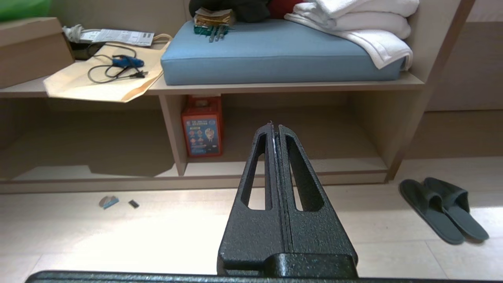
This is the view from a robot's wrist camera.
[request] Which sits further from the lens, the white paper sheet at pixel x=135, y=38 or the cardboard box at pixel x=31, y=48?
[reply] white paper sheet
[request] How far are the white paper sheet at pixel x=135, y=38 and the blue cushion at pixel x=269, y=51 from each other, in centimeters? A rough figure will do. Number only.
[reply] 63
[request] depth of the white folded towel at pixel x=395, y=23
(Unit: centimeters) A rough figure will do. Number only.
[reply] 81
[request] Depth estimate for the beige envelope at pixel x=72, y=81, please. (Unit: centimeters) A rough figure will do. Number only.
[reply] 74
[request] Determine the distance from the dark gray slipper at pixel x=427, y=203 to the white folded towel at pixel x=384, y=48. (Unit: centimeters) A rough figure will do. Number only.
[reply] 55
